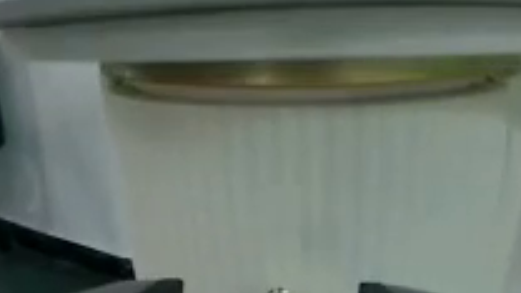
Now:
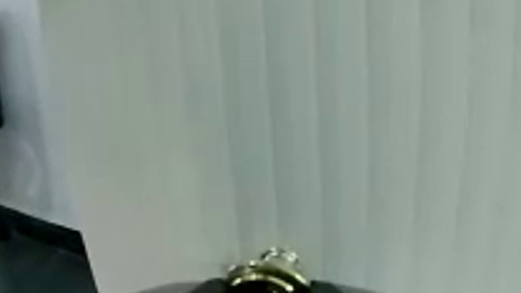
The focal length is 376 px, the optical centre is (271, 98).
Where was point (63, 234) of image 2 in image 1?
[63, 246]
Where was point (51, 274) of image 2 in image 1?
[53, 285]
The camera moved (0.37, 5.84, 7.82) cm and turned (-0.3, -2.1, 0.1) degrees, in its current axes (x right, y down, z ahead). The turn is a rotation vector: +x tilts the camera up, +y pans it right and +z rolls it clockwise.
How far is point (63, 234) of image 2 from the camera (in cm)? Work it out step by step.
In image 1: (63, 246)
Lens distortion: too large to triangulate
Depth by eye ≈ 99.3 cm
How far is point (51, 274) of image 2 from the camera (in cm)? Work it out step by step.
In image 1: (53, 285)
Lens distortion: too large to triangulate
Depth by eye ≈ 90.2 cm
